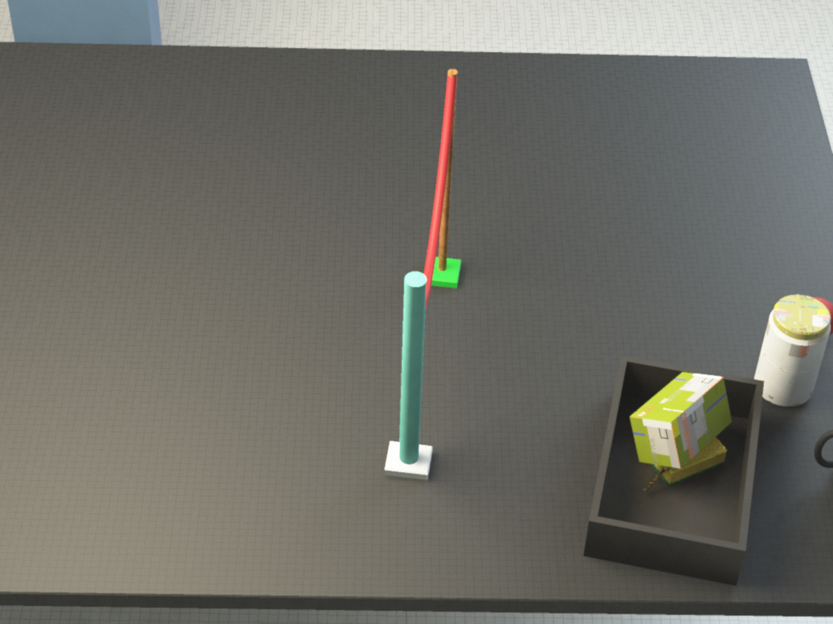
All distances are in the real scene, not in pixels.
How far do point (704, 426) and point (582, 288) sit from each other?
0.38 metres

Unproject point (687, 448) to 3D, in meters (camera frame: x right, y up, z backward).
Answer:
(0.359, -0.182, -2.258)

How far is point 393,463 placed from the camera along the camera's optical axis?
231.3cm

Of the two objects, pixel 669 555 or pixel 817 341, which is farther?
pixel 817 341

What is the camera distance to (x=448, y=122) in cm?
233.5

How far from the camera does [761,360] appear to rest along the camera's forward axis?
94.64 inches

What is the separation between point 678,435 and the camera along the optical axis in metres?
2.24

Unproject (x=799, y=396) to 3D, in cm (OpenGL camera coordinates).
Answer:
(54.1, -12.0, -240.7)

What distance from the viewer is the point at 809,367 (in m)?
2.37

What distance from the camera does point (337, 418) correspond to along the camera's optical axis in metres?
2.39

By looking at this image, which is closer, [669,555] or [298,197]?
[669,555]

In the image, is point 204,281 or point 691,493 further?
point 204,281

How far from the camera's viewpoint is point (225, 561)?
2.21m

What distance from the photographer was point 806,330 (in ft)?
7.62

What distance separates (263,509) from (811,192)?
107.5cm

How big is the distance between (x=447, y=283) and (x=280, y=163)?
0.39 meters

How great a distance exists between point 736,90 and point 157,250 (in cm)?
104.4
